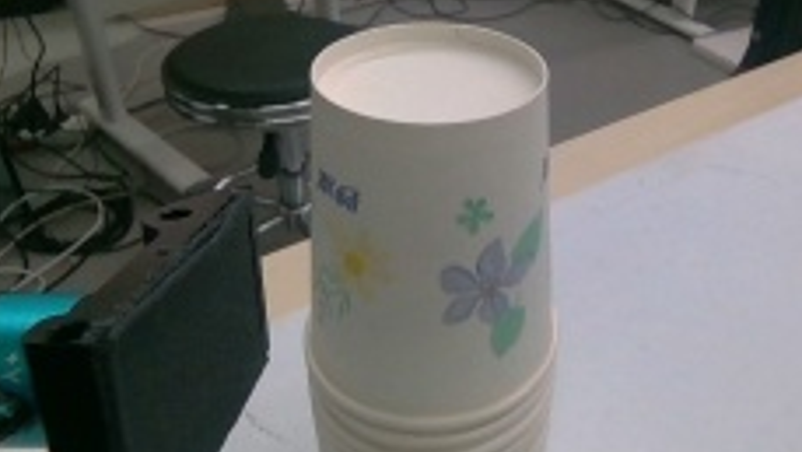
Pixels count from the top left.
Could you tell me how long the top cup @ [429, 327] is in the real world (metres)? 0.096
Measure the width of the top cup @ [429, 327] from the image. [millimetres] 54
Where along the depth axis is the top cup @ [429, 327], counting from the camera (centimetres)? 17.6
